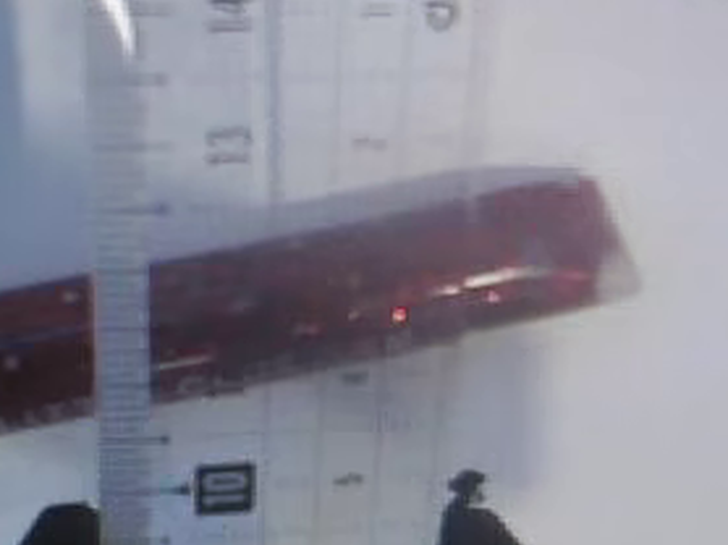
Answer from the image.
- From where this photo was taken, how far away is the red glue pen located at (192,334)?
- 117 millimetres
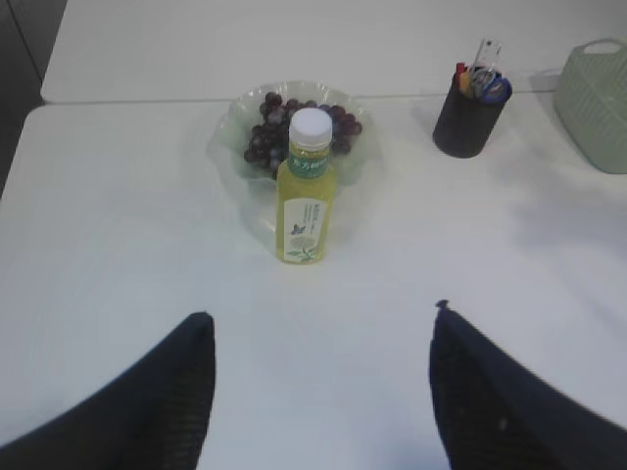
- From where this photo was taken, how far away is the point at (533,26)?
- 966 millimetres
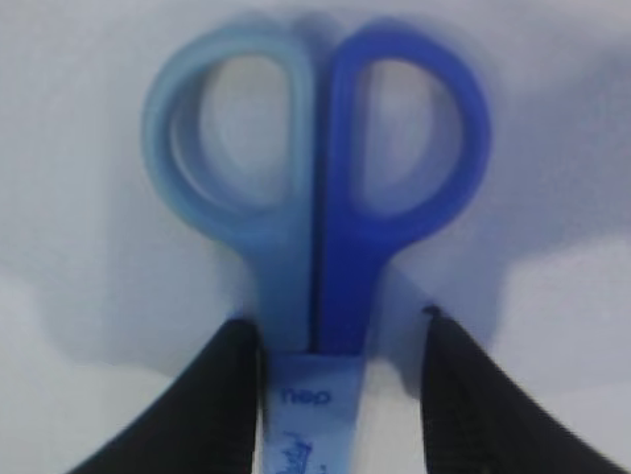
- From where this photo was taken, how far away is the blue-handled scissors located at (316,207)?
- 98 millimetres
